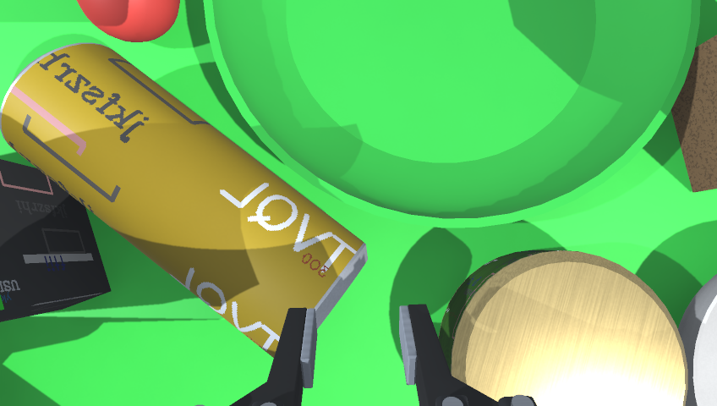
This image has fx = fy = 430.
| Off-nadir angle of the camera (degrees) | 6 |
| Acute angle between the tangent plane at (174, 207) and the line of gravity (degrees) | 86 |
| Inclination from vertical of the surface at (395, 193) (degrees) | 49 |
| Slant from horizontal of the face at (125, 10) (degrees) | 53 |
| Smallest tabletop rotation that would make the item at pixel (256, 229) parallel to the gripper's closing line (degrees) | 39 |
